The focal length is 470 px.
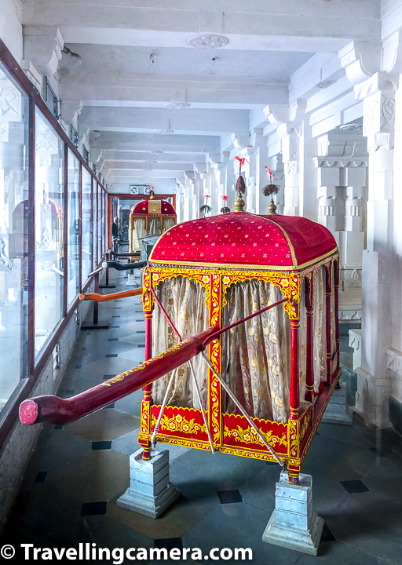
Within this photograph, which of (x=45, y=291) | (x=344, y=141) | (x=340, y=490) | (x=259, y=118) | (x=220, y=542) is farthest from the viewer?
(x=259, y=118)

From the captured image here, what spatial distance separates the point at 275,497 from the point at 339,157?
16.3 ft

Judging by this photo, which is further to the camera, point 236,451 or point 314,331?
point 314,331

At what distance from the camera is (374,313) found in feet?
13.3

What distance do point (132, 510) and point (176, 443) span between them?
46 cm

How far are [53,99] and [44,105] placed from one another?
51.8 inches

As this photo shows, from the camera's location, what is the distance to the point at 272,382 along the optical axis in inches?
111

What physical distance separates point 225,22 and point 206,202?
9866mm

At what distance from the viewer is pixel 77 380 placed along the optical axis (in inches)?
203

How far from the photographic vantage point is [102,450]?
11.8 ft

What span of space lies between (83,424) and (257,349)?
2021 mm

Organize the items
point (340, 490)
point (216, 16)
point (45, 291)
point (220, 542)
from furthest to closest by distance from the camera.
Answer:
point (45, 291), point (216, 16), point (340, 490), point (220, 542)

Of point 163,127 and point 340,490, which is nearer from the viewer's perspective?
point 340,490

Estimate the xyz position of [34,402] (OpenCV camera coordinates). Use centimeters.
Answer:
(-56, 41, 159)

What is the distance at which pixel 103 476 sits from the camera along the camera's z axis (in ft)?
10.5

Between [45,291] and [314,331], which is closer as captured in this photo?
[314,331]

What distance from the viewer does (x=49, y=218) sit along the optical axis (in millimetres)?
4676

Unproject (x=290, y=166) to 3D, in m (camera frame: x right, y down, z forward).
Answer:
(1.22, -1.58, 6.43)

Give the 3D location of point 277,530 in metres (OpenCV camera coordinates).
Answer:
(0.42, 1.37, 2.59)

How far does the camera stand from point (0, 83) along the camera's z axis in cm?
272

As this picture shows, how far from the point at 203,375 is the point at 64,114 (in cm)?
428

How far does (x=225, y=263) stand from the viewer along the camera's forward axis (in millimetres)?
2732

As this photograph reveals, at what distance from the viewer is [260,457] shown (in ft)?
9.09
